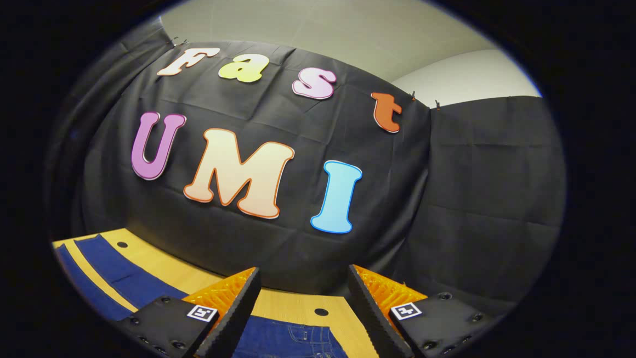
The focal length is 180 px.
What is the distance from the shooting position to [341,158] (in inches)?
25.87

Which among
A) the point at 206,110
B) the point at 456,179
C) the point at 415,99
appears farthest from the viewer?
the point at 415,99

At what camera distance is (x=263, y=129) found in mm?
578

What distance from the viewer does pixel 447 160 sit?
718mm

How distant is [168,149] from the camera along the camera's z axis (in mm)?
453

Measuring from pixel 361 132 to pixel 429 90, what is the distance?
44.59 inches

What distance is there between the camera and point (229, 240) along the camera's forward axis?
1.692ft

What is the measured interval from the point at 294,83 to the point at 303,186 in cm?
49.8

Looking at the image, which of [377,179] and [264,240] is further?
[377,179]

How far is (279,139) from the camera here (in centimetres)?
59.2

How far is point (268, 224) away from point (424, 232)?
0.70 metres

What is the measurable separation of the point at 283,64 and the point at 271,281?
106.2cm

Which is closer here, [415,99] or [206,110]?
[206,110]

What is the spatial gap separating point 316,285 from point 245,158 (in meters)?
0.63

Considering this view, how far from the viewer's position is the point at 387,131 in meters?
0.75

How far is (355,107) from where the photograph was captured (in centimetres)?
70.9

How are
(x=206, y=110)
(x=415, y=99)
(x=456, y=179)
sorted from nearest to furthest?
(x=206, y=110) → (x=456, y=179) → (x=415, y=99)

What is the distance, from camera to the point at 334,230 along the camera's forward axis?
2.043 feet

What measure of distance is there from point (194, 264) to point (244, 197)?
396mm

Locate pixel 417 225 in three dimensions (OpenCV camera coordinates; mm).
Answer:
(497, 248, 740)

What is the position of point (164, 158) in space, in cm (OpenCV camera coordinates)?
(-54.6, -9.6, 44.8)

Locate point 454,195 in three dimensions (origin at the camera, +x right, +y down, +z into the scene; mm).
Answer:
(635, 72, 630)

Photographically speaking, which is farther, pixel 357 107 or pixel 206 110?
pixel 357 107
